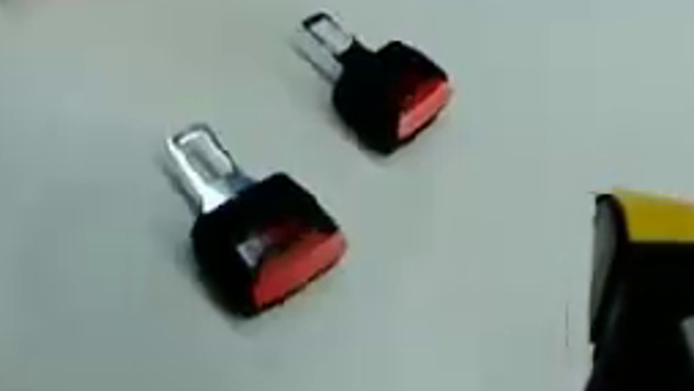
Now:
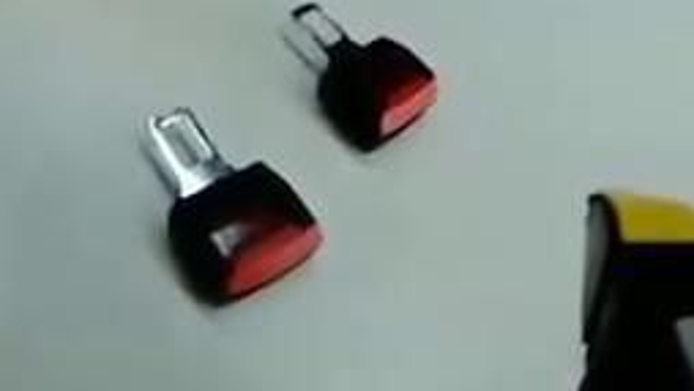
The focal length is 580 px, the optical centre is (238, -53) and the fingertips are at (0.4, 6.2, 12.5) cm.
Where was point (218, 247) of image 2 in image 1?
[244, 259]
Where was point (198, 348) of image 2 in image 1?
[224, 361]
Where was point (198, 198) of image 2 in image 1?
[220, 212]
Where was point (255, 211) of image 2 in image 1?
[278, 222]
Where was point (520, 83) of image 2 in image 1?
[532, 79]
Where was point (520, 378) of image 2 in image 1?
[542, 374]
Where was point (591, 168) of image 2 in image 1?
[603, 155]
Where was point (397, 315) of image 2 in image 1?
[422, 318]
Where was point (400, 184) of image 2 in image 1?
[419, 186]
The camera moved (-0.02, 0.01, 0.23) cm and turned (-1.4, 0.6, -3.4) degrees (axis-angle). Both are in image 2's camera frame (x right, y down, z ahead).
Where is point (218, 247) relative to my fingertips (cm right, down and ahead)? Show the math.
Match in image 1: (244, 259)
Lens distortion: too large to triangulate
Estimated depth ≈ 19.6 cm
Right of the camera ≈ -0.7 cm
Down from the camera ≈ 11.2 cm
From the fingertips = (right, down, depth) - fingertips = (-0.7, 11.2, 19.6) - (0.4, 6.2, 12.5) = (-1.1, 5.0, 7.1) cm
Between the fingers? no
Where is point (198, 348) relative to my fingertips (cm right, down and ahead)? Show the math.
Match in image 1: (224, 361)
Lens distortion: too large to triangulate
Estimated depth ≈ 18.1 cm
Right of the camera ≈ -1.5 cm
Down from the camera ≈ 15.2 cm
From the fingertips = (right, down, depth) - fingertips = (-1.5, 15.2, 18.1) - (0.4, 6.2, 12.5) = (-1.9, 9.0, 5.6) cm
Between the fingers? no
